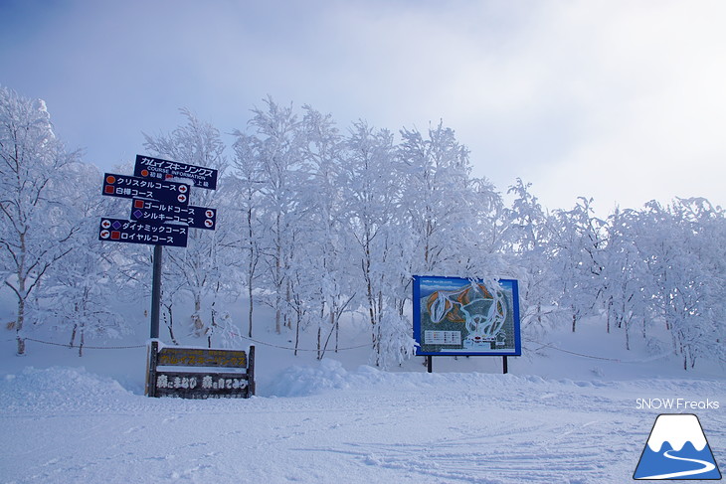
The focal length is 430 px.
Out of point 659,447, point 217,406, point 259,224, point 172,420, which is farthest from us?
point 259,224

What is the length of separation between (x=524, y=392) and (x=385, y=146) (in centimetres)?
1146

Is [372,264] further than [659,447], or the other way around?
[372,264]

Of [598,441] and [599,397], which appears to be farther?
[599,397]

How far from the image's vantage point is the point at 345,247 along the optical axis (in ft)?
58.6

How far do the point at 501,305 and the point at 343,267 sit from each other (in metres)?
6.43

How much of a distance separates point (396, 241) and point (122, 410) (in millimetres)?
10388

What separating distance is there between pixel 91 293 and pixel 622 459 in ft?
56.2

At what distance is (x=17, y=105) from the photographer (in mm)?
16859

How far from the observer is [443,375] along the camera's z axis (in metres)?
12.7

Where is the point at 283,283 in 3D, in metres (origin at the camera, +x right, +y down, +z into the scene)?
(-3.65, 1.93, 19.95)

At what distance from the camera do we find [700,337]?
20297 millimetres

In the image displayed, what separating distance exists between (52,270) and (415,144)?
1489 cm

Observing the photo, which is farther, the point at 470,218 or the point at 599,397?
the point at 470,218

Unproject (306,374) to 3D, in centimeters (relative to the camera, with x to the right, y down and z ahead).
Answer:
(-163, 384, 1255)

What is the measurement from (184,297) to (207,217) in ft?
19.5

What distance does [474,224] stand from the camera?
58.5 feet

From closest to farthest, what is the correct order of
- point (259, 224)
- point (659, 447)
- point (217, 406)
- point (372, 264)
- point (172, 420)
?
point (659, 447) → point (172, 420) → point (217, 406) → point (372, 264) → point (259, 224)

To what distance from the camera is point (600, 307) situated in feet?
82.1

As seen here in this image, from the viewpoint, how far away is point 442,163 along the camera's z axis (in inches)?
703

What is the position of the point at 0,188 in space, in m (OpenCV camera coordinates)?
(-13.68, -2.03, 16.30)

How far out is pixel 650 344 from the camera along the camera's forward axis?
72.6ft

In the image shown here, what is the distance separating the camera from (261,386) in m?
13.4
